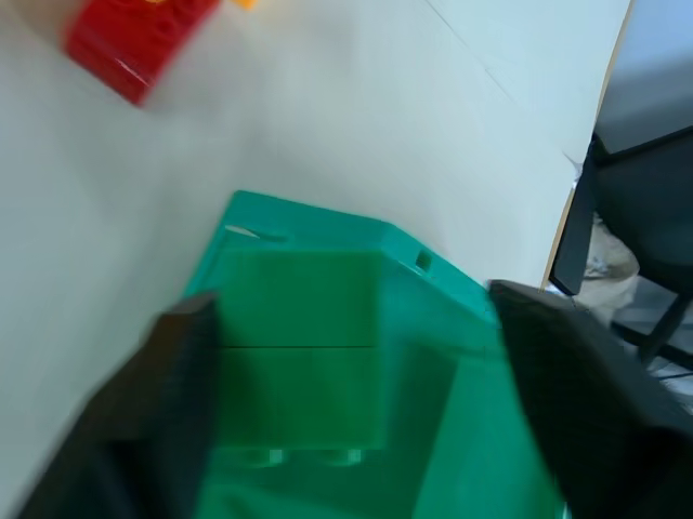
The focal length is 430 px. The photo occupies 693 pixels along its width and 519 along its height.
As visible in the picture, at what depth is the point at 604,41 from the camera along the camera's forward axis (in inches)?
16.17

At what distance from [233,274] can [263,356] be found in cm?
1.9

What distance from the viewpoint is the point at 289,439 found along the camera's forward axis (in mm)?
90

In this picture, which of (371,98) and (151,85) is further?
(371,98)

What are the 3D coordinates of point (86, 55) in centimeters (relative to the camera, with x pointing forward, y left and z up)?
(15.7, 9.5, 7.6)

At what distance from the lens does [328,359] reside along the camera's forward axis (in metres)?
0.092

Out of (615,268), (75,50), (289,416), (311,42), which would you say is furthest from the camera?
(615,268)

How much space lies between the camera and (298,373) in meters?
0.091

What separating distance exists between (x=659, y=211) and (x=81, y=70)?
3.080 feet

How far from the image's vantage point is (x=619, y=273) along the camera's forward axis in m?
0.812

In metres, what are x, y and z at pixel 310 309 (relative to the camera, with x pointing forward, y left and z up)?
(0.093, 0.007, -0.011)

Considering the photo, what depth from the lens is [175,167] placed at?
0.183 meters

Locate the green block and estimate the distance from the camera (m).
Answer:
[297, 346], 0.092 m

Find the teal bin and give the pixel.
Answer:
(478, 433)

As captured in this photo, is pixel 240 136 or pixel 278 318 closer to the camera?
pixel 278 318

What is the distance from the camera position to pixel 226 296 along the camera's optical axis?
0.306 ft

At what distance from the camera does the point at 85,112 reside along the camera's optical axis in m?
0.166

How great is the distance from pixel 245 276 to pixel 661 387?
77 mm

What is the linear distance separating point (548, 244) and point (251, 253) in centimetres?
29.5
